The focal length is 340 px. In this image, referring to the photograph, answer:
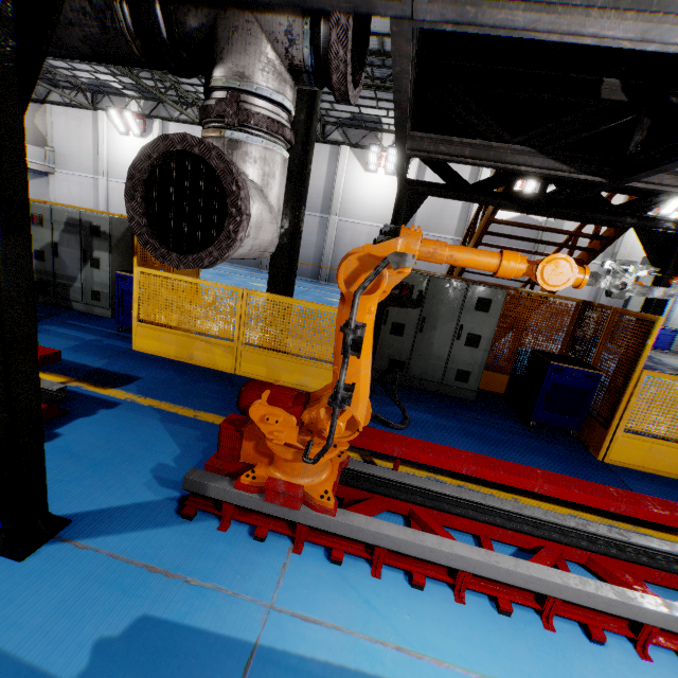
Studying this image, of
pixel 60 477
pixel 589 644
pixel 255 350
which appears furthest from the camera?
pixel 255 350

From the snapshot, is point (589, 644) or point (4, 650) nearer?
point (4, 650)

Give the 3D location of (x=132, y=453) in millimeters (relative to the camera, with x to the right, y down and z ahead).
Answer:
(-2138, 1193, 3518)

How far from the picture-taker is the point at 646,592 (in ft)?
9.04

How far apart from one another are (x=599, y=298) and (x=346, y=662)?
74.8 ft

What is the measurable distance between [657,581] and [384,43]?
1482 centimetres

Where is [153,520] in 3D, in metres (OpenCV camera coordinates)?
(-1.53, 1.50, 2.80)

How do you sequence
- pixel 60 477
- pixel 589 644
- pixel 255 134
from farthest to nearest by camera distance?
1. pixel 60 477
2. pixel 589 644
3. pixel 255 134

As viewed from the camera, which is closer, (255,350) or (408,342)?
(255,350)

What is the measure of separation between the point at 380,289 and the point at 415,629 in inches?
92.0

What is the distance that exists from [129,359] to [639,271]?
6.55 meters

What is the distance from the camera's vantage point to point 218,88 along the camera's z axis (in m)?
1.72

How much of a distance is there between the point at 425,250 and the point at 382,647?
2.64 m

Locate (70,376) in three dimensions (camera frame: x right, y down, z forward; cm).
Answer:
(-382, 53, 482)

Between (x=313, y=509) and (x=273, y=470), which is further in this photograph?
(x=273, y=470)

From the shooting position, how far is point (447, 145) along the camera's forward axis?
3287 mm

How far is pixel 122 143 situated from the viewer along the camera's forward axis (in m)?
22.0

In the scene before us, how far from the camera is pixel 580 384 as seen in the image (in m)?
5.54

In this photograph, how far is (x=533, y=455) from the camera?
4.97 metres

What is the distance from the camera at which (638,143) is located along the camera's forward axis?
2.96 metres

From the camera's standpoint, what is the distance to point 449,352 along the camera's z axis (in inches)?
255

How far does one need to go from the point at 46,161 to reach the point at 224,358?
27.1m

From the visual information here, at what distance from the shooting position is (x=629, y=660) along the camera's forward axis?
2381 millimetres
